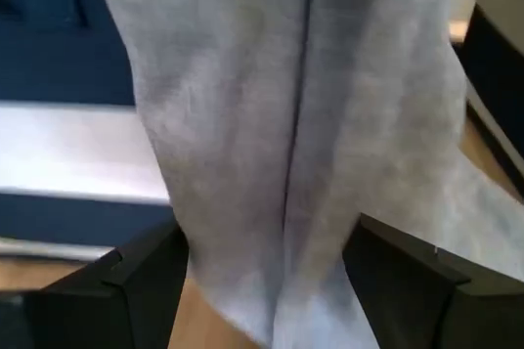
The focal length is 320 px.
I want to touch the hanging grey cloth seen at (294, 144). How should I move, in my own frame? In millimeters, please. A rough figure will do. Number only. Count right and up and forward as positive.
(+8, +29, +2)

